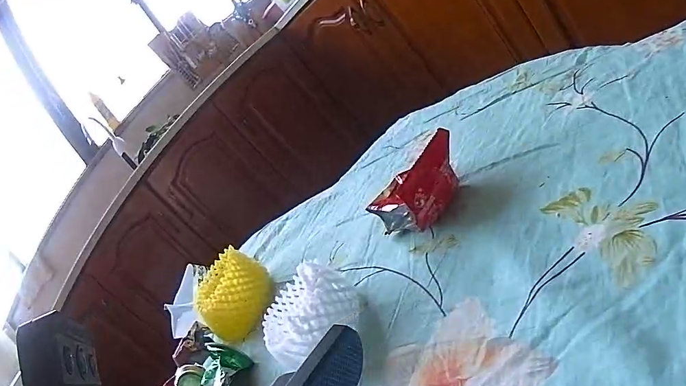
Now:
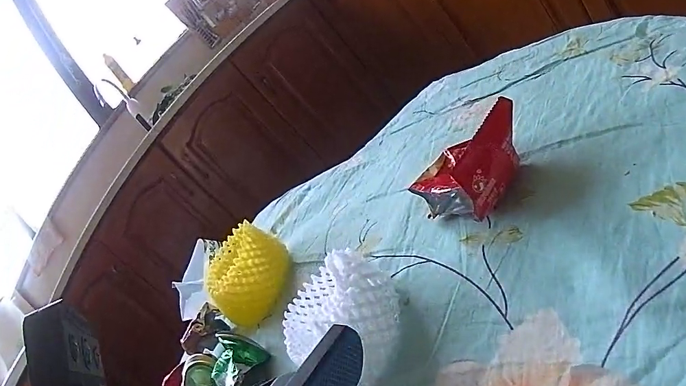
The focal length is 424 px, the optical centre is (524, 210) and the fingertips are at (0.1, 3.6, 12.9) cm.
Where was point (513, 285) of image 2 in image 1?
[447, 281]
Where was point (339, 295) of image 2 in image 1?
[308, 295]
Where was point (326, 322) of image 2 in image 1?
[298, 317]
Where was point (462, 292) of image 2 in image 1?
[409, 291]
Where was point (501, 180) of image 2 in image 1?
[439, 198]
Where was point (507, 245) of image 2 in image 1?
[444, 251]
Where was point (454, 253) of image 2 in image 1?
[404, 261]
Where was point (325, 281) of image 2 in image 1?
[297, 287]
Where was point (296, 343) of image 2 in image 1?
[276, 343]
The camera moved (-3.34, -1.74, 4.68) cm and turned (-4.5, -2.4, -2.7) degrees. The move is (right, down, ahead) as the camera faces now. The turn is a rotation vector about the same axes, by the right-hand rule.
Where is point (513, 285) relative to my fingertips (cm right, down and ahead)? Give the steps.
In image 1: (447, 281)
Lens distortion: small
Corrected for the turn = (447, 281) rotated by (4.5, 2.4, 2.7) degrees = (463, 244)
Disparity in x = 463 - 513 = -50 px
Pixels from centre = 463 - 524 = -61 px
Depth = (focal length * move right - pixels from centre * move ahead) / disparity = (424 * (-3.34) - (-61) * 4.68) / (-50) = (-1416.16 - (-285.48)) / (-50) = -1130.68 / (-50) = 22.6 cm
Right of the camera = (x - centre x) * depth / focal length = (513 - 524) * 22.6 / 424 = -0.6 cm
Down from the camera = (y - centre y) * depth / focal length = (285 - 210) * 22.6 / 424 = 4.0 cm
Offset = (right, down, depth) - fingertips = (-0.6, 4.0, 22.6) - (0.1, 3.6, 12.9) = (-0.7, 0.4, 9.7) cm
Between the fingers? no
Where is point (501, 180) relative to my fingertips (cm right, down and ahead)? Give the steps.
In image 1: (439, 198)
Lens distortion: small
Corrected for the turn = (439, 198) rotated by (4.5, 2.4, 2.7) degrees = (458, 161)
Disparity in x = 458 - 501 = -43 px
Pixels from centre = 458 - 524 = -66 px
Depth = (focal length * move right - pixels from centre * move ahead) / disparity = (424 * (-3.34) - (-66) * 4.68) / (-43) = (-1416.16 - (-308.88)) / (-43) = -1107.28 / (-43) = 25.8 cm
Right of the camera = (x - centre x) * depth / focal length = (501 - 524) * 25.8 / 424 = -1.4 cm
Down from the camera = (y - centre y) * depth / focal length = (180 - 210) * 25.8 / 424 = -1.8 cm
Offset = (right, down, depth) - fingertips = (-1.4, -1.8, 25.8) - (0.1, 3.6, 12.9) = (-1.5, -5.4, 12.9) cm
Between the fingers? no
